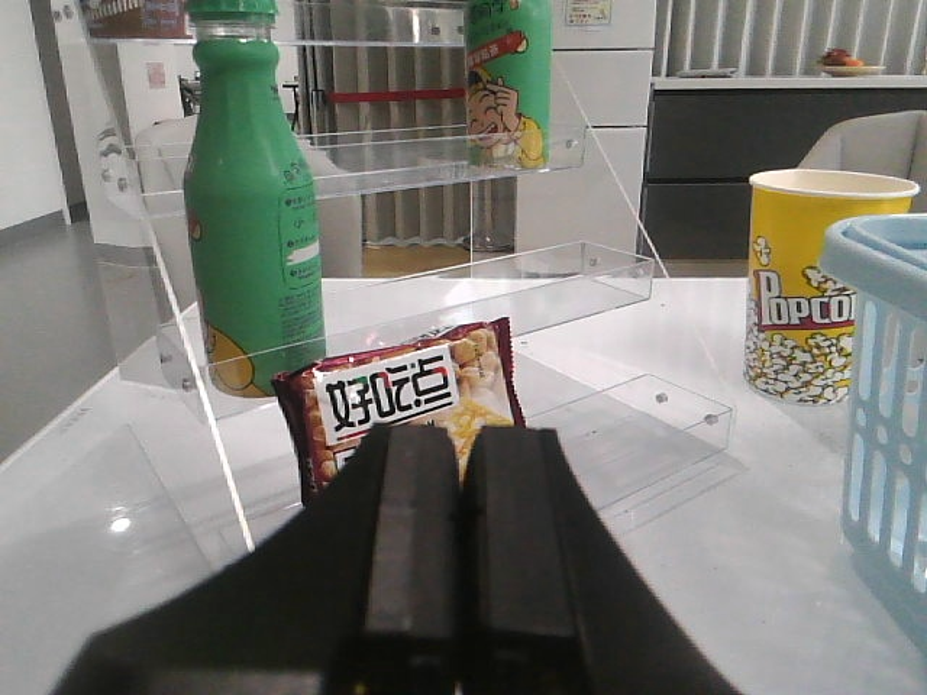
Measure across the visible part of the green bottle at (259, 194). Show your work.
True span ≈ 6.5 cm
Edges: (184, 202), (315, 189)
Span in the image = √((315 − 184)² + (202 − 189)²) = 132 px
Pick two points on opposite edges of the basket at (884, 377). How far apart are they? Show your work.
True span ≈ 19.8 cm
Edges: (874, 216), (874, 588)
Span in the image = 588 − 216 = 372 px
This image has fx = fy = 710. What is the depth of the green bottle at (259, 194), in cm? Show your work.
Depth = focal length × true span / span in the image = 710 × 6.5 / 132 = 35.0 cm
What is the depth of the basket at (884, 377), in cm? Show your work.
Depth = focal length × true span / span in the image = 710 × 19.8 / 372 = 37.8 cm
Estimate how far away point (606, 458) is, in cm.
51.5
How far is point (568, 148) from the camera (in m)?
0.572
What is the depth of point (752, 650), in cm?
34.5
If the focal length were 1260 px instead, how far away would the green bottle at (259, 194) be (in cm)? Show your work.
Depth = focal length × true span / span in the image = 1260 × 6.5 / 132 = 62.0 cm
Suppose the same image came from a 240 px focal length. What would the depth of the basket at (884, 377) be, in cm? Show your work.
Depth = focal length × true span / span in the image = 240 × 19.8 / 372 = 12.8 cm
